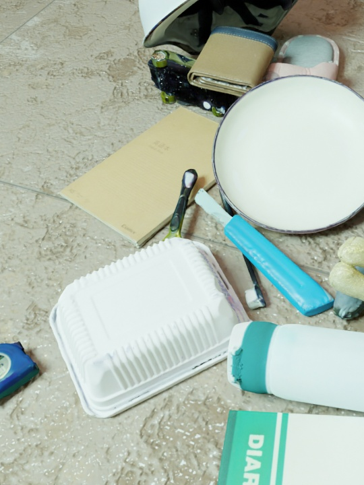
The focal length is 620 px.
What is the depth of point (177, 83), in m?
0.813
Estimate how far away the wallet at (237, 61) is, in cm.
77.5
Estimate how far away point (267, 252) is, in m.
0.629
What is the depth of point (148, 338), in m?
0.550
